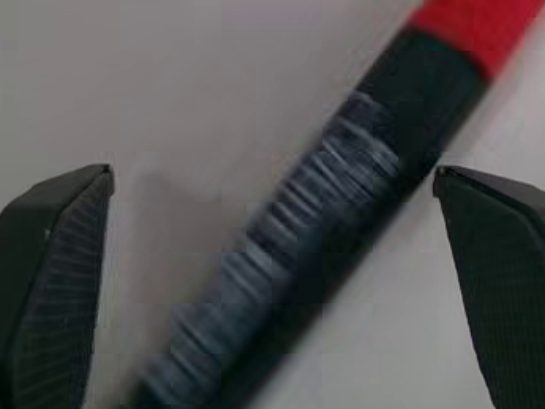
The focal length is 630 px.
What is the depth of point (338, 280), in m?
0.10
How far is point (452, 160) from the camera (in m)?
0.11
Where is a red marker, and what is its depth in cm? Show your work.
Position in the image: (384, 141)
Endpoints: (283, 183), (367, 249)
Apparent size = √((367 − 283)² + (249 − 183)²) = 107 px
Physical size ≈ 1.7 cm
Depth = focal length × physical size ÷ apparent size = 630 × 1.7 ÷ 107 = 10.0 cm
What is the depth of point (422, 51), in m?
0.10
